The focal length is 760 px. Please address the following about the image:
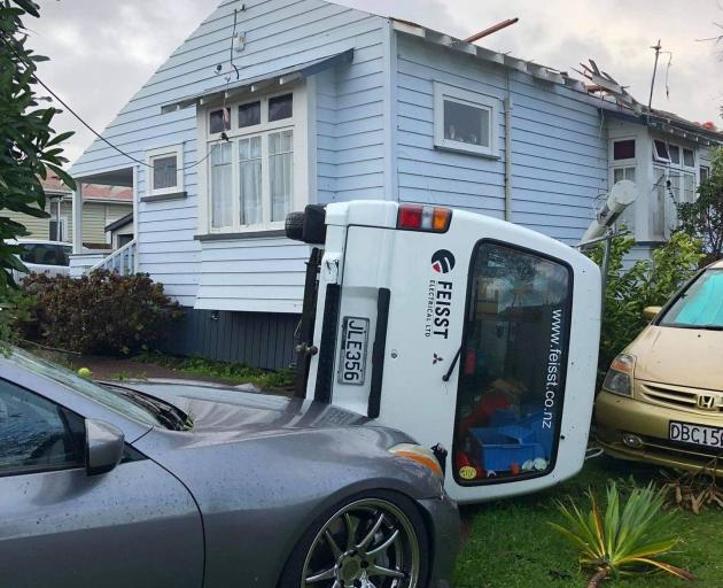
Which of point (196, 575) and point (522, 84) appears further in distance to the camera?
point (522, 84)

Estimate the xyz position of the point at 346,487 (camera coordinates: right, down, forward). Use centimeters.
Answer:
(-6, 77, 303)

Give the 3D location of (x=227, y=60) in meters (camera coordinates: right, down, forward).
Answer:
(-1.83, -3.20, 10.44)

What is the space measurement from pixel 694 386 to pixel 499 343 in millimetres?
1510

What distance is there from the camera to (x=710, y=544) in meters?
4.34

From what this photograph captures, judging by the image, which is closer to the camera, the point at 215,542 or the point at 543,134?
the point at 215,542

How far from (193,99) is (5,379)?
7.45 metres

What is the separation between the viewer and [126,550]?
8.43 ft

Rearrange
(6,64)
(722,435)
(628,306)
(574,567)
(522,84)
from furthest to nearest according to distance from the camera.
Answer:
(522,84)
(628,306)
(722,435)
(574,567)
(6,64)

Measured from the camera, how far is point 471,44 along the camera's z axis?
29.9ft

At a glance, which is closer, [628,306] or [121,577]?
[121,577]

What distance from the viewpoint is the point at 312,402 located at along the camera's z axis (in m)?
3.97

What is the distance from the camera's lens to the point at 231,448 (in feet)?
9.62

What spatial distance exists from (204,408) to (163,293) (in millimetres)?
7996

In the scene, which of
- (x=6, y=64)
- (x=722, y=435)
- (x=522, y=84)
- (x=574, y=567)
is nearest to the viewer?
(x=6, y=64)

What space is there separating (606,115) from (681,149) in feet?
6.48

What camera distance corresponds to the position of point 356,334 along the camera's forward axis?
4.27 m

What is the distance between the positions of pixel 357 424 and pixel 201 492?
1005 mm

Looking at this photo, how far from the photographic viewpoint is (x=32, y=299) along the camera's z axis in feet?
10.1

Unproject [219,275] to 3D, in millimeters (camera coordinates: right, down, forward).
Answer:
(-1813, -242, 9742)

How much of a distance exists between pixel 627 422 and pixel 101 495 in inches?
150

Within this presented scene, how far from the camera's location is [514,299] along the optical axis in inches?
180

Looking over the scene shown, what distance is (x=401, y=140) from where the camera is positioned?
8633mm
